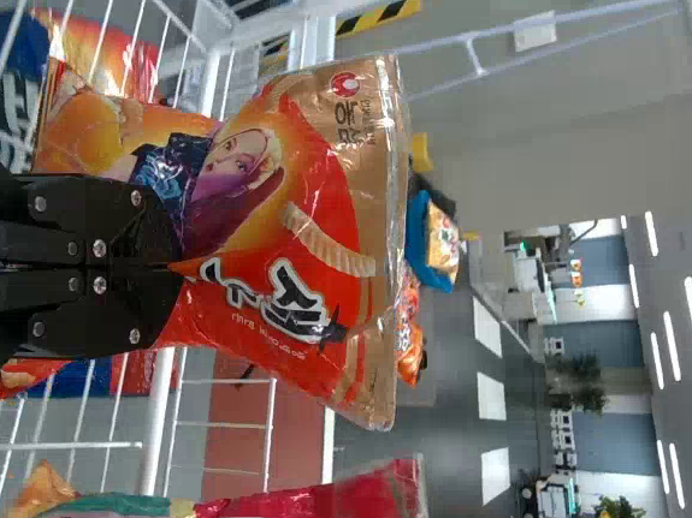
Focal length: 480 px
Prompt: How far is pixel <339, 255> from me, looking through this camera? Answer in feet. Just the number.
Response: 0.6

Prompt: How far is pixel <47, 48> to pixel <432, 118>? Answer in feet. Just the number.
Response: 4.3

Prompt: depth from camera for pixel <413, 198>
Answer in feet. Just the number.
Response: 4.6

Prompt: Which is the closer of the two, pixel <642, 109> or pixel <146, 206>?
Response: pixel <146, 206>

Prompt: Let me know the depth of pixel <432, 118>. Answer in feet. Just the number.
Response: 5.0

